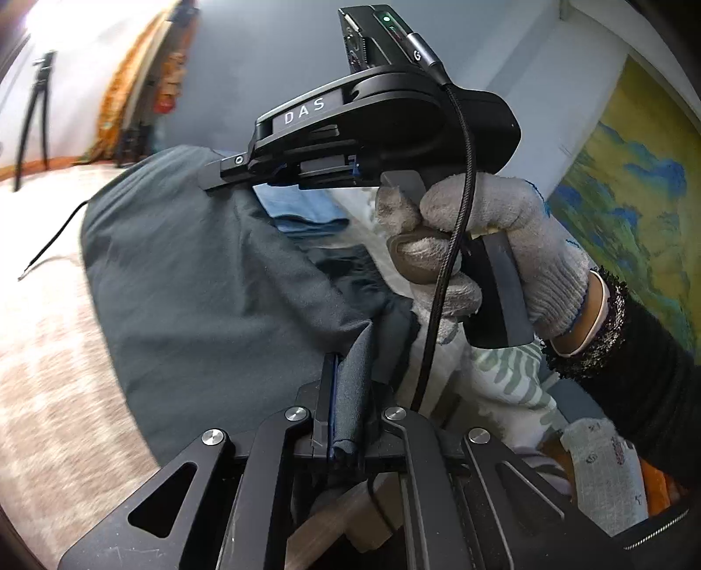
[request] Farther one, the surface at <302, 205> or the surface at <348, 68>? Reply in plain English.
[reply] I think the surface at <348, 68>.
[request] what is distance of the surface at <291, 83> to the camera
I need it in inches. Reply in plain English.
[reply] The camera is 19.4 inches from the surface at <291, 83>.
[request] Judging by depth only, is the surface at <155, 127> nearer to the viewer than the surface at <201, 207>?
[reply] no
